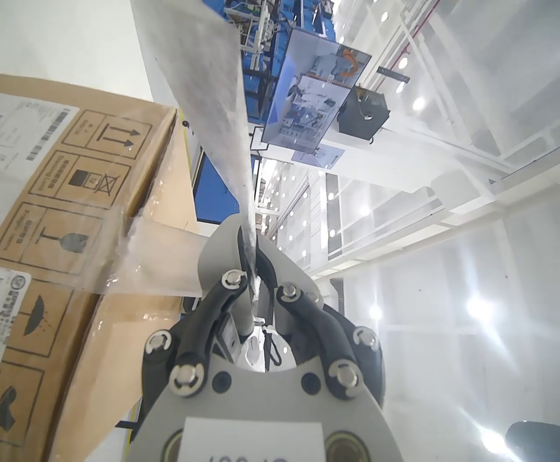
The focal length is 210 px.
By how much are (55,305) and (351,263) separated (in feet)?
18.101

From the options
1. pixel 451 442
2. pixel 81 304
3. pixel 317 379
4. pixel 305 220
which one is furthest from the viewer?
pixel 305 220

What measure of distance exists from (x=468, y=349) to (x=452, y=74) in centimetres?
524.3

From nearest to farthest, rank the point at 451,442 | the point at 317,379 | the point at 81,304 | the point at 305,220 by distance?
the point at 317,379, the point at 81,304, the point at 451,442, the point at 305,220

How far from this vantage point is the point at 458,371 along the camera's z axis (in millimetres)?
3664

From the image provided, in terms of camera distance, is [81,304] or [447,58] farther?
[447,58]

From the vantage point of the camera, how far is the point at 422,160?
3.919 metres

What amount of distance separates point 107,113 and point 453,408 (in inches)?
230.06

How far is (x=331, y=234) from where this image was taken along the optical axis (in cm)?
539.7

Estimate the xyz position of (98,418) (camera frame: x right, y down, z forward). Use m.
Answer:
(-0.099, 0.108, 0.110)

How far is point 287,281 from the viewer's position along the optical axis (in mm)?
99

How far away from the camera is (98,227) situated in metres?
0.113

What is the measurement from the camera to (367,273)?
4.911 m

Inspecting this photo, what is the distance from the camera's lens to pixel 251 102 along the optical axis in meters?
2.916

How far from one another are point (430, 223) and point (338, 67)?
3640mm

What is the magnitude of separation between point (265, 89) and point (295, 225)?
416.7 centimetres

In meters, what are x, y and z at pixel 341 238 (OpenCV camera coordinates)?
(1.880, 0.086, 5.348)

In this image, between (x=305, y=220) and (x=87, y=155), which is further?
(x=305, y=220)

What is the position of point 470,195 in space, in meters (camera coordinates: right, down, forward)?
(3.702, -0.712, 3.600)

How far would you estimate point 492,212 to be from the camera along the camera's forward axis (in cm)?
384.8

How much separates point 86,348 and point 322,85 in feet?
9.384

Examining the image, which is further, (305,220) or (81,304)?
(305,220)

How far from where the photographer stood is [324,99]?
242.0cm
